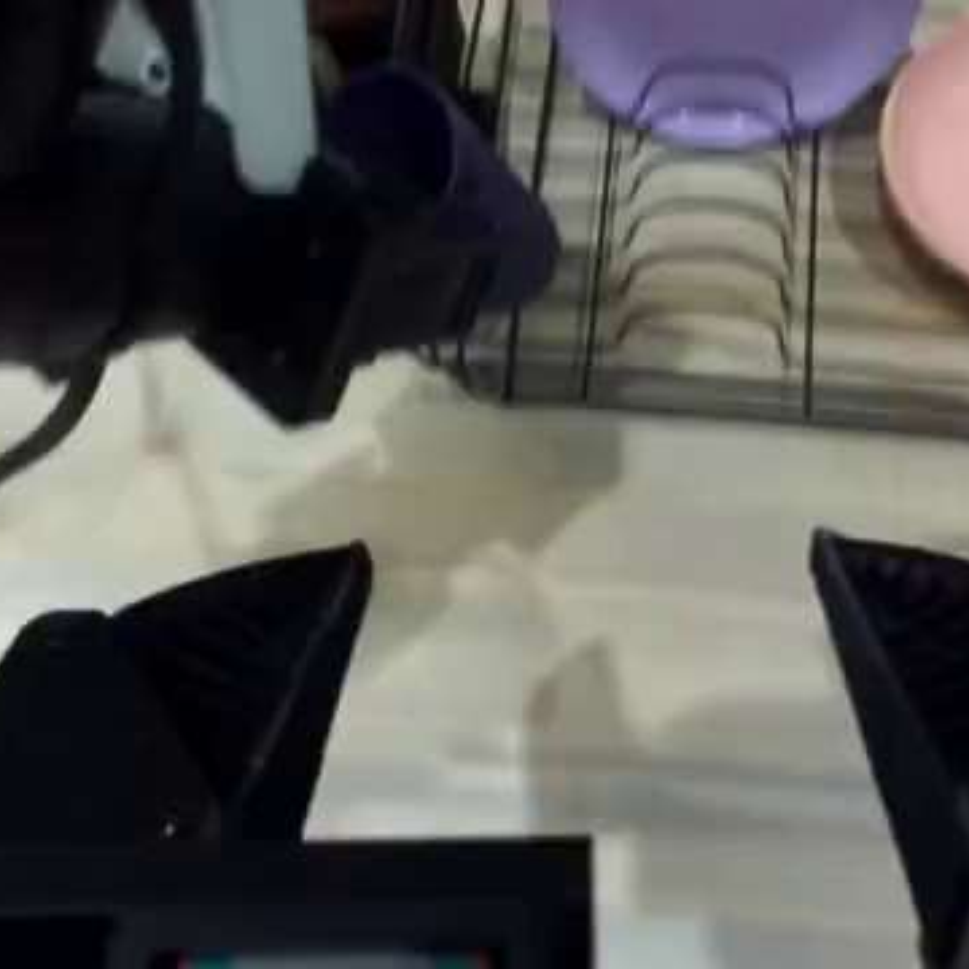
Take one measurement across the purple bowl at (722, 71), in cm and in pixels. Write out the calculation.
Actual span ≈ 15.5 cm
Edges: (577, 74), (886, 74)
Span in the image = 886 − 577 = 309 px
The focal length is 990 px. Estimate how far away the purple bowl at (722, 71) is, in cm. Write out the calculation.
Depth = focal length × actual span / span in the image = 990 × 15.5 / 309 = 49.7 cm
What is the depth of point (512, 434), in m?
0.496
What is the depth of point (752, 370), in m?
0.500
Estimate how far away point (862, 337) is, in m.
0.501
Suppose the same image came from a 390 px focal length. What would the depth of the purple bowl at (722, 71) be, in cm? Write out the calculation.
Depth = focal length × actual span / span in the image = 390 × 15.5 / 309 = 19.6 cm
